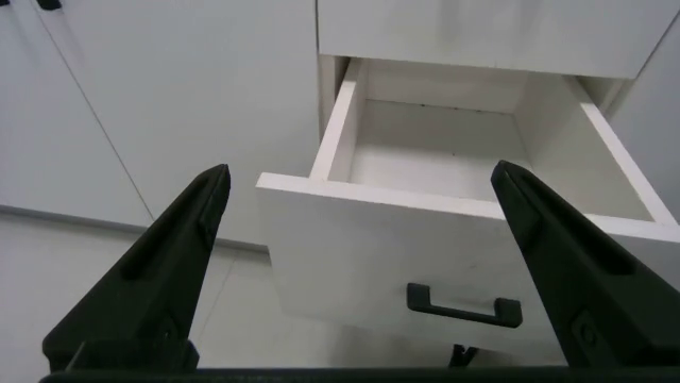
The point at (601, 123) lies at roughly 41.2 cm from the camera.
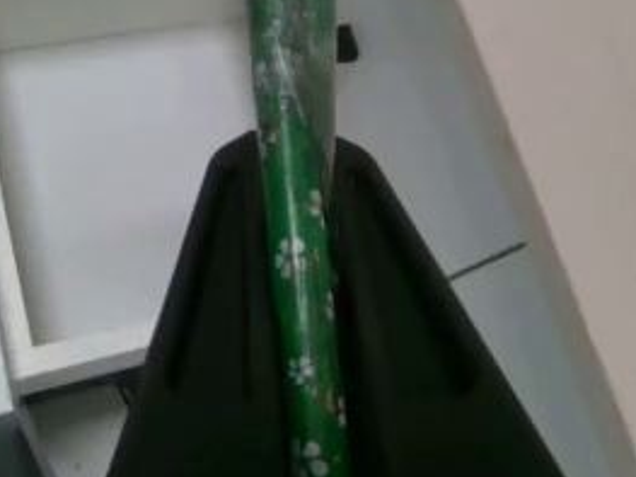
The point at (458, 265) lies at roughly 40.4 cm from the camera.
